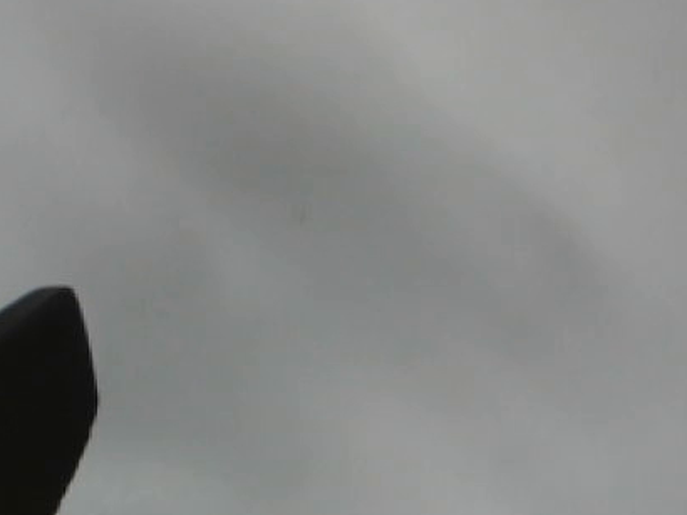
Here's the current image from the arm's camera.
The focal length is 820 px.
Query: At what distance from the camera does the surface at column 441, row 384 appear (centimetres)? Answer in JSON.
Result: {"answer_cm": 24.4}
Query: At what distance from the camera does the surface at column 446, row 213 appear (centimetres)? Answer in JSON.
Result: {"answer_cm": 24.7}
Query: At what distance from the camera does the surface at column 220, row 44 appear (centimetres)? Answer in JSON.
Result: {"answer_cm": 24.7}
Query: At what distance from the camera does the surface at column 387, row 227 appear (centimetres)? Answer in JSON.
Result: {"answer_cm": 24.6}
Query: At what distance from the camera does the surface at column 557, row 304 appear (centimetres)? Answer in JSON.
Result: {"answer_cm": 24.7}
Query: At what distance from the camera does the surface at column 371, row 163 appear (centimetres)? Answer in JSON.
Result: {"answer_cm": 24.8}
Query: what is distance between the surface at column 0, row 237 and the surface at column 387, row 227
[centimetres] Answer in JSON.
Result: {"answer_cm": 10.5}
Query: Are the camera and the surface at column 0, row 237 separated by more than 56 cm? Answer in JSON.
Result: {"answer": false}
